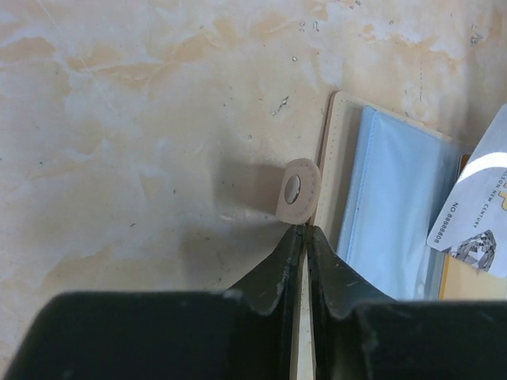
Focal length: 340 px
Is the thin white credit card located at (492, 211) to your left, gripper-wise? Format: JSON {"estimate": false}
Tell me the along-axis distance from the gripper's tips to the thin white credit card located at (492, 211). (Unit: mm) Format: JSON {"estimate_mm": 30}
